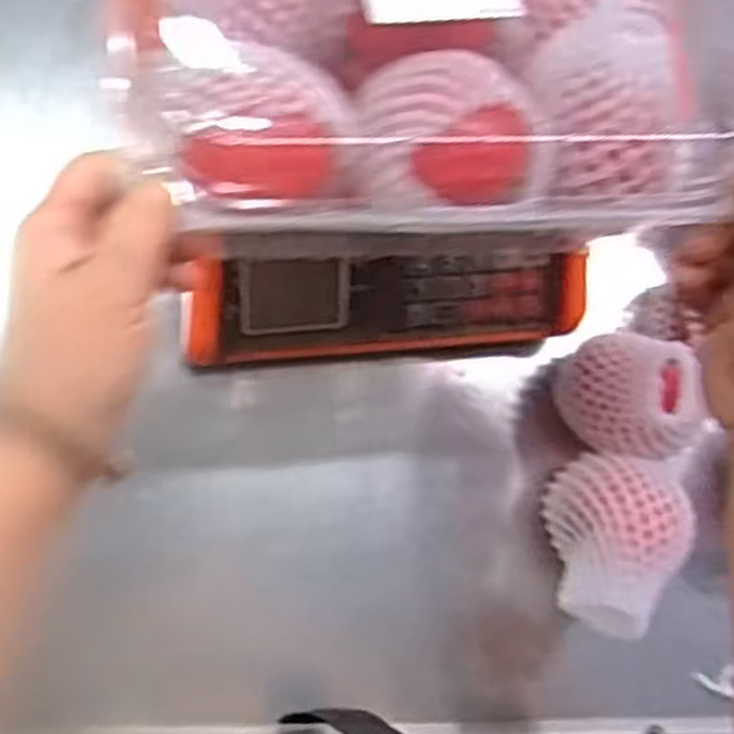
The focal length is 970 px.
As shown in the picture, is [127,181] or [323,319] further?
[323,319]

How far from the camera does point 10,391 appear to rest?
321mm

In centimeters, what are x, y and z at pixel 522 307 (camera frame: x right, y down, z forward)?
(8.8, -3.5, 58.3)

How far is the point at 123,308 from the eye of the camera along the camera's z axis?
0.34 m

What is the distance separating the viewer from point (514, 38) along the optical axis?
438 mm

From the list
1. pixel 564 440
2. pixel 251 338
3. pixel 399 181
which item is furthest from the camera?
pixel 564 440

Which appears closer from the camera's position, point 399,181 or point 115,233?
point 115,233

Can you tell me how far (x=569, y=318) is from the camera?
59.0cm

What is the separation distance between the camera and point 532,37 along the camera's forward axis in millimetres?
437

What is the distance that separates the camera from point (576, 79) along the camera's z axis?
407 mm

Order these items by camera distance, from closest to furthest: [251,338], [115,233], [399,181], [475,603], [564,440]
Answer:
[115,233] < [399,181] < [251,338] < [564,440] < [475,603]

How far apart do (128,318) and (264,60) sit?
0.12m

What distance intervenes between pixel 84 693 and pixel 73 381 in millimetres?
424

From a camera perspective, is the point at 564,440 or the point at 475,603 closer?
the point at 564,440

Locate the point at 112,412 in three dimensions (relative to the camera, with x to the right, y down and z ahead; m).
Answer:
(-0.091, 0.016, 0.337)

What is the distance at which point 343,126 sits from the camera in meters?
0.38

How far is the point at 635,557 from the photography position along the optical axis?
21.27 inches

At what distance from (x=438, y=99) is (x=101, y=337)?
160mm

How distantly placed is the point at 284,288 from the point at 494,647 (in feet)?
1.02

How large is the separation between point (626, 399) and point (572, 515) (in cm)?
7.1

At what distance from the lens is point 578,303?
1.915 ft

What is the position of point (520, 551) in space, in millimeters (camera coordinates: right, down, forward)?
(100, 123, 670)

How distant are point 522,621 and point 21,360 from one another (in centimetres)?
44.9
